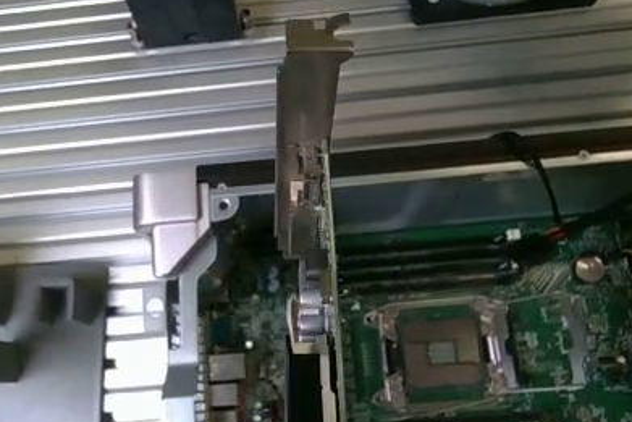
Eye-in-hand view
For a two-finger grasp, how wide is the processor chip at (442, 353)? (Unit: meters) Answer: 0.055 m
